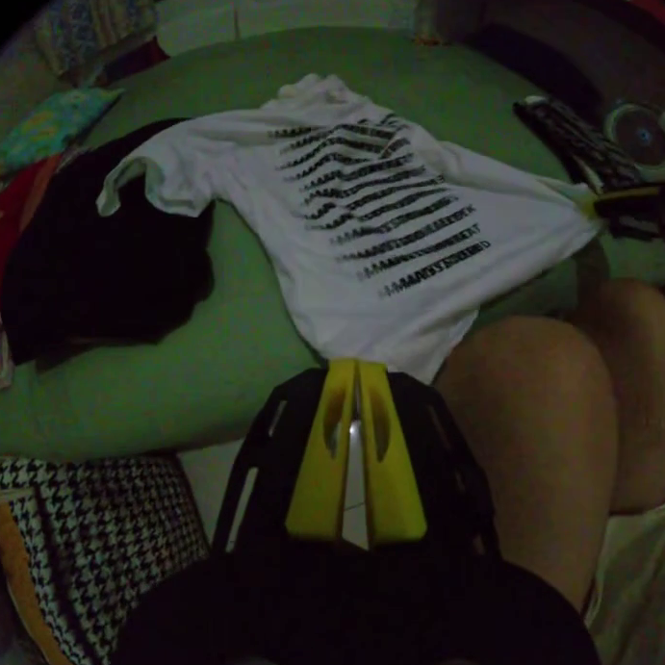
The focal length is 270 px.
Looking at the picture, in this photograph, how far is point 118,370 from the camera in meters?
0.31

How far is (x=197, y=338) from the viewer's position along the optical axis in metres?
0.33

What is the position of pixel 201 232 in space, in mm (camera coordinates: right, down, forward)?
(-190, -149, 365)

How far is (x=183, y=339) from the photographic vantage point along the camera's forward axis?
0.32 m

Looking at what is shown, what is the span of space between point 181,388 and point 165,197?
284mm

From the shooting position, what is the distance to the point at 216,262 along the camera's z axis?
0.36 metres

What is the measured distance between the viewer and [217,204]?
1.271 ft

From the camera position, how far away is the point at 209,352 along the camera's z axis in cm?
31.9

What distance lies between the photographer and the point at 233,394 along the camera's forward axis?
0.31 metres

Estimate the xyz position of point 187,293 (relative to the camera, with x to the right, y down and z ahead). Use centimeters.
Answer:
(-18.6, -5.5, 32.7)

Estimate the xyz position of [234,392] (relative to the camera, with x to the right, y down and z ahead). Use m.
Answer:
(-0.118, 0.067, 0.308)

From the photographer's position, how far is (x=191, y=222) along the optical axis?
362 millimetres

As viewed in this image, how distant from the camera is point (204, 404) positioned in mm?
305
